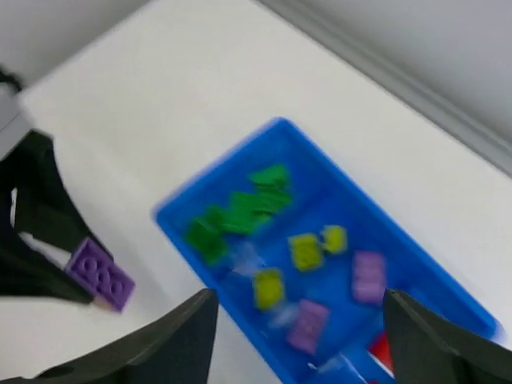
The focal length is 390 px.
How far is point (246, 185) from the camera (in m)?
0.52
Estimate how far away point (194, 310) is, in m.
0.12
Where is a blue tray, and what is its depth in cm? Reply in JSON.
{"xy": [326, 199], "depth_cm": 51.6}
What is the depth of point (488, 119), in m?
0.55
